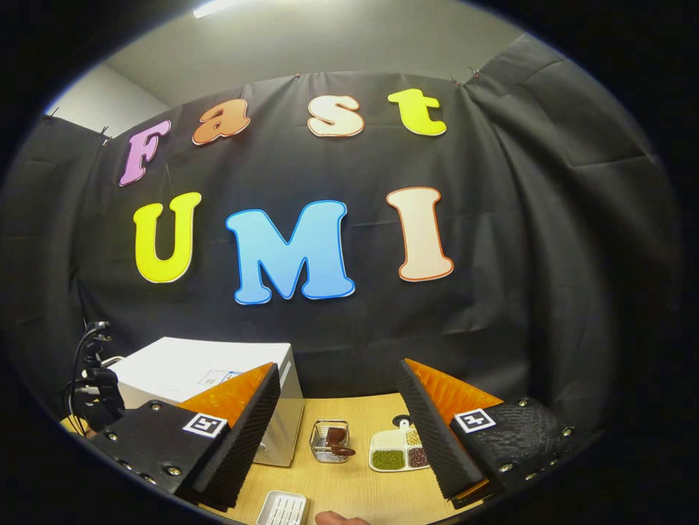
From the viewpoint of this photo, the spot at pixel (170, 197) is 57.4 cm away.
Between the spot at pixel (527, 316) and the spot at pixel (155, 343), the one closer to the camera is the spot at pixel (155, 343).
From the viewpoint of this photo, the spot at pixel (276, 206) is 62.3 cm away.
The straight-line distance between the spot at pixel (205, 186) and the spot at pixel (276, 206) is 25.8 cm.
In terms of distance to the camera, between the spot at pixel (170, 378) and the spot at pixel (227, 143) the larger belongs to the spot at pixel (227, 143).
